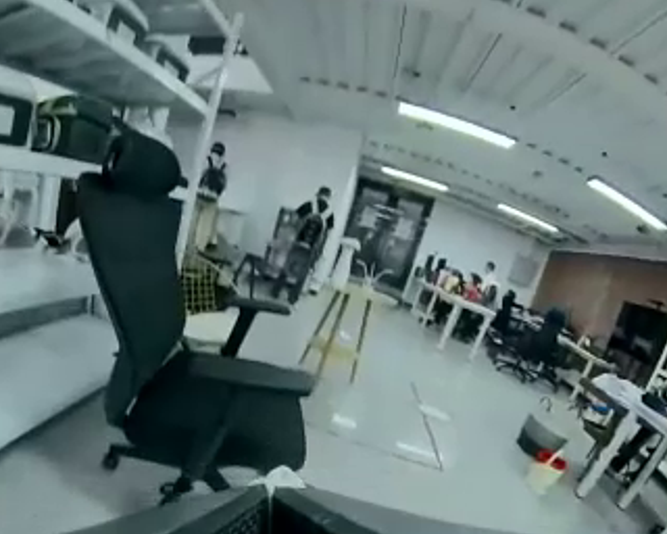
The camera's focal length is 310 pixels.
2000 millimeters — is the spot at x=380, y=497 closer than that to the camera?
Yes

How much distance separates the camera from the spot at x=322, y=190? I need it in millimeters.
The camera is 4377 millimeters from the spot at x=322, y=190.

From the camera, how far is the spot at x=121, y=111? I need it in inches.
That's 59.4 inches.

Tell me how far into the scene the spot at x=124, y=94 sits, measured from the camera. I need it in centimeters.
I'd say 127.1 centimeters.

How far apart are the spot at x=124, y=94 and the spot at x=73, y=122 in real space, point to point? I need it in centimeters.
Estimated: 57.0 centimeters.

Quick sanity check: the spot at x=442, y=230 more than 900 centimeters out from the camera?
No

